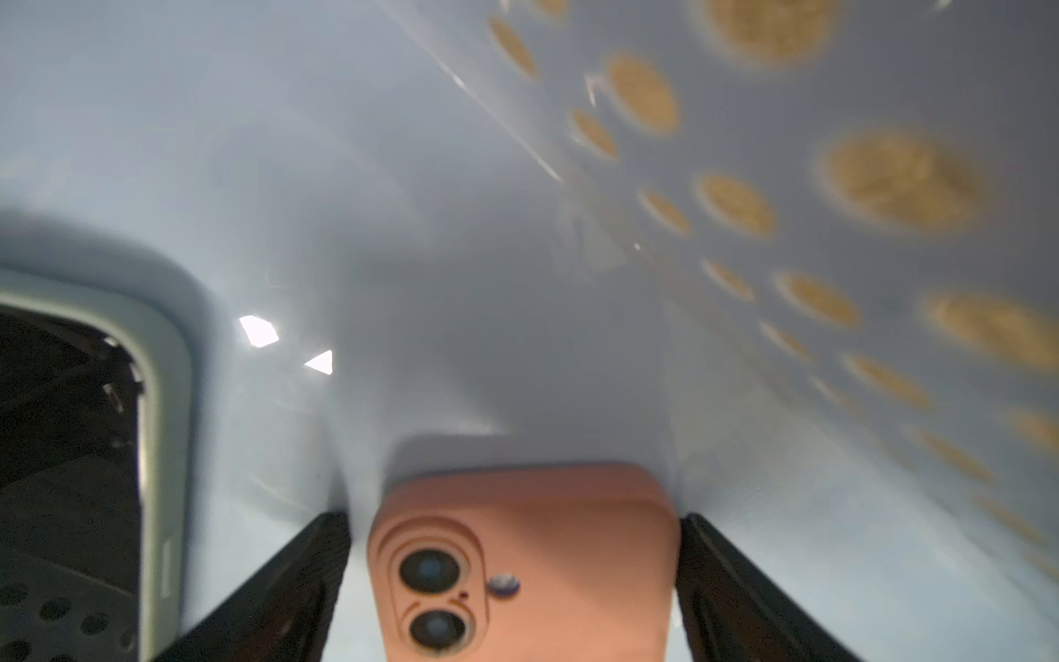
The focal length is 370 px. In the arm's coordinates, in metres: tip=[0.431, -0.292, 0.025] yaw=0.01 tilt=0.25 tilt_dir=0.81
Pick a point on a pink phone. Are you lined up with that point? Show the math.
Pink phone: at (524, 564)
Where the gripper would land: (514, 530)
Gap right in the image ~ 0.000 m
Gap up in the image ~ 0.002 m
Image right, in the arm's axes = (cos(yaw), sin(yaw)) = (cos(0.01), sin(0.01)) = (1.000, 0.010)
Image up, in the arm's axes = (-sin(yaw), cos(yaw)) = (-0.010, 1.000)
Move = gap right * image right + gap up * image up = 0.000 * (1.000, 0.010) + 0.002 * (-0.010, 1.000) = (0.000, 0.002) m
Target = tip + move = (0.431, -0.292) + (0.000, 0.002) = (0.431, -0.290) m
Length of the move = sqrt(0.000**2 + 0.002**2) = 0.002 m
Lined up (within 0.02 m)? 0.002 < 0.02, so yes
